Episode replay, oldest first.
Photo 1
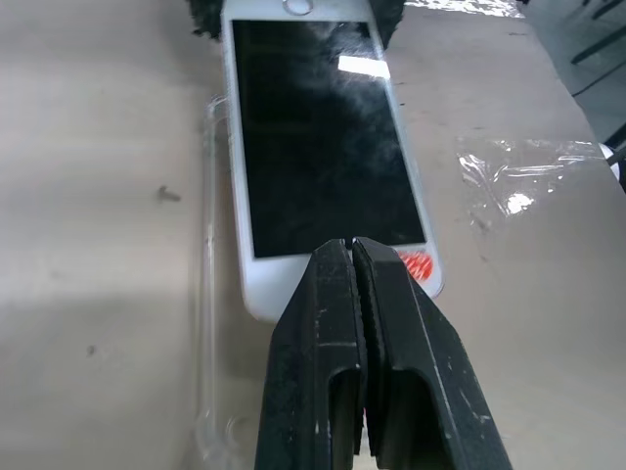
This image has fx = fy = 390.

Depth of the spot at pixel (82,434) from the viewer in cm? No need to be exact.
Along the camera's viewing axis, the spot at pixel (82,434) is 8 cm out.
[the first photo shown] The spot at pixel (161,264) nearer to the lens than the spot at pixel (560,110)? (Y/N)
Y
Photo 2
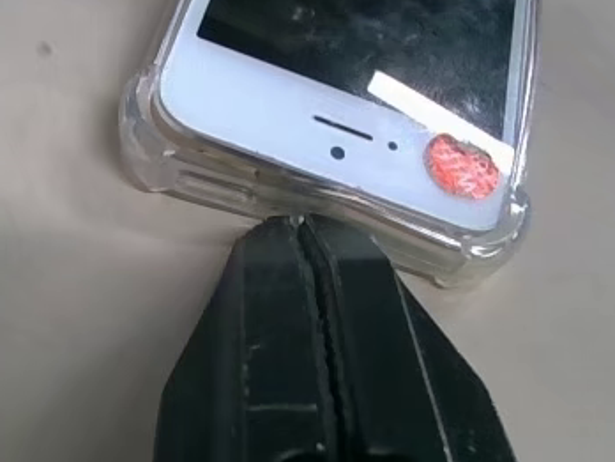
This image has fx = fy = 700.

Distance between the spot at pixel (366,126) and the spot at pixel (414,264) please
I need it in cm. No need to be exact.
The estimated distance from the spot at pixel (414,264) to the spot at pixel (366,126) is 2 cm.
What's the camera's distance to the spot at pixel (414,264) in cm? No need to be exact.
In this image, the depth of the spot at pixel (414,264) is roughly 11 cm.
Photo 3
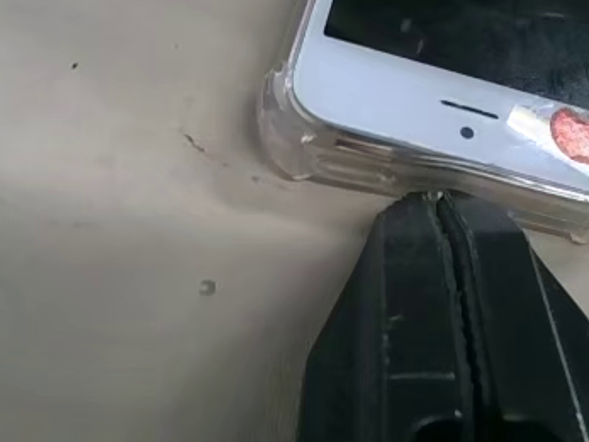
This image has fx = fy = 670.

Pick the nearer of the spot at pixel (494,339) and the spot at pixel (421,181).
Of the spot at pixel (494,339) and the spot at pixel (421,181), nearest the camera position is the spot at pixel (494,339).
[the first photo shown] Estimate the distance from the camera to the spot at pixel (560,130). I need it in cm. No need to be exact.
The distance from the camera to the spot at pixel (560,130) is 16 cm.
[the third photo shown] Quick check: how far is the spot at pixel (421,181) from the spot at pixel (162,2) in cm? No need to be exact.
As the crow flies, the spot at pixel (421,181) to the spot at pixel (162,2) is 6 cm.
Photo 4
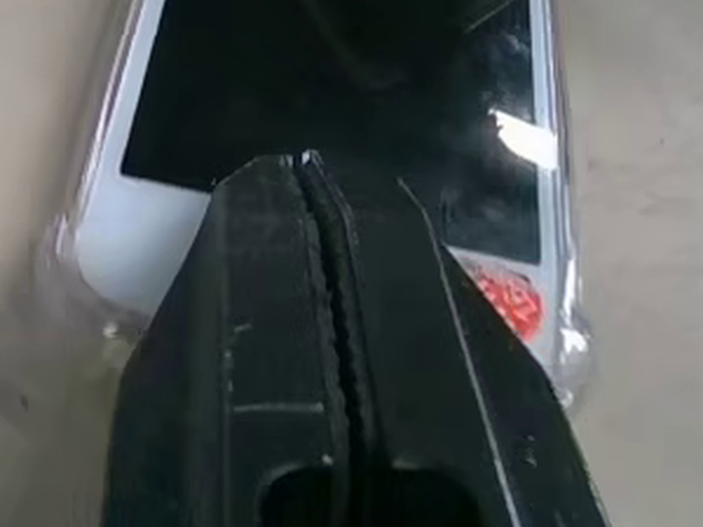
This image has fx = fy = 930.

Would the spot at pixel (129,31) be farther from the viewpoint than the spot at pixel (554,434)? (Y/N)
Y
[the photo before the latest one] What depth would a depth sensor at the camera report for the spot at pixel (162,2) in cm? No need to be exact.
The spot at pixel (162,2) has a depth from the camera of 12 cm.
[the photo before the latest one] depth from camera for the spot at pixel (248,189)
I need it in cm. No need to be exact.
Seen from the camera, the spot at pixel (248,189) lies at a depth of 10 cm.
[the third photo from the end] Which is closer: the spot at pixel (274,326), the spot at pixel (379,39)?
Looking at the spot at pixel (274,326) and the spot at pixel (379,39), the camera sits closer to the spot at pixel (274,326).
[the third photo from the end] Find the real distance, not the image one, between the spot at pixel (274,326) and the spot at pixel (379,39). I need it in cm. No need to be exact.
Straight-line distance, the spot at pixel (274,326) to the spot at pixel (379,39): 6 cm.
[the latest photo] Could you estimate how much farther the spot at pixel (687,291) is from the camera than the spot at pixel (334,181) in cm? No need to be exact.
The depth offset of the spot at pixel (687,291) relative to the spot at pixel (334,181) is 4 cm.
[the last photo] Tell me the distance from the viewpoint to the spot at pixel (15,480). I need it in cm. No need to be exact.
From the lens, the spot at pixel (15,480) is about 9 cm away.
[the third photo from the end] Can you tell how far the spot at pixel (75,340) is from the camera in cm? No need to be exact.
The z-distance from the camera to the spot at pixel (75,340) is 9 cm.
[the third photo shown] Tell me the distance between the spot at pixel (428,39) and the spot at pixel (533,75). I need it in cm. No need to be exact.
The estimated distance from the spot at pixel (533,75) to the spot at pixel (428,39) is 2 cm.
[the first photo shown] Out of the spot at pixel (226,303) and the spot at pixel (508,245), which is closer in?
Comparing how far the spot at pixel (226,303) and the spot at pixel (508,245) are from the camera, the nearer is the spot at pixel (226,303).
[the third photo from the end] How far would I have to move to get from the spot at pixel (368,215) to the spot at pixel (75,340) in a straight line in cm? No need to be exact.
The actual distance between the spot at pixel (368,215) and the spot at pixel (75,340) is close to 4 cm.
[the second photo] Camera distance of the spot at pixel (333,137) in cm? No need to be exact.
The spot at pixel (333,137) lies at roughly 10 cm from the camera.
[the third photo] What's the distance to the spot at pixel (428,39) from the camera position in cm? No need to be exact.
The spot at pixel (428,39) has a depth from the camera of 10 cm.
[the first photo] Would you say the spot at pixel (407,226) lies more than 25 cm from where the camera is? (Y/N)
N
